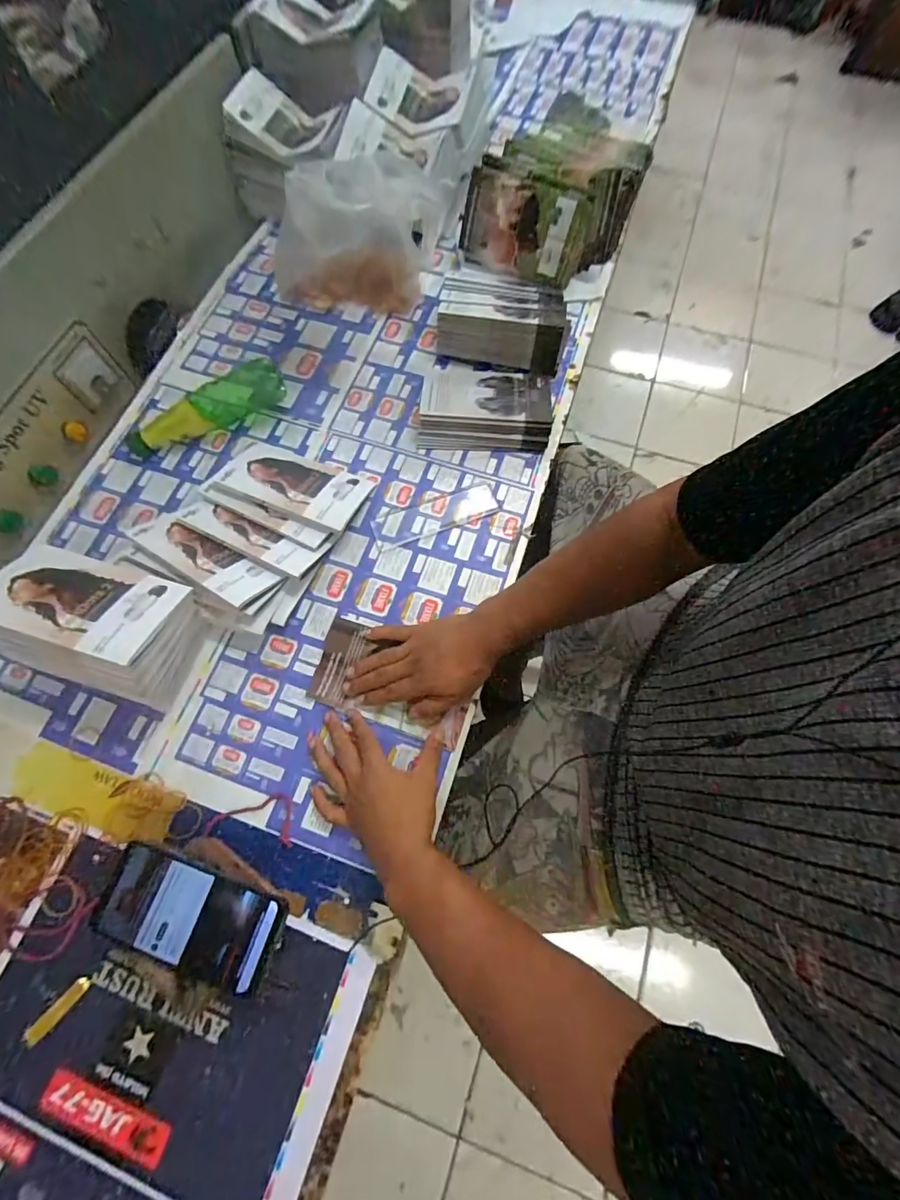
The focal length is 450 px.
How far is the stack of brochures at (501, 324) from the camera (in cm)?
65.9
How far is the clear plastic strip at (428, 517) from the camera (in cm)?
57.9
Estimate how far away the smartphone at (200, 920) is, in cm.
38.9
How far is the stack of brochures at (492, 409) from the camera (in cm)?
62.7
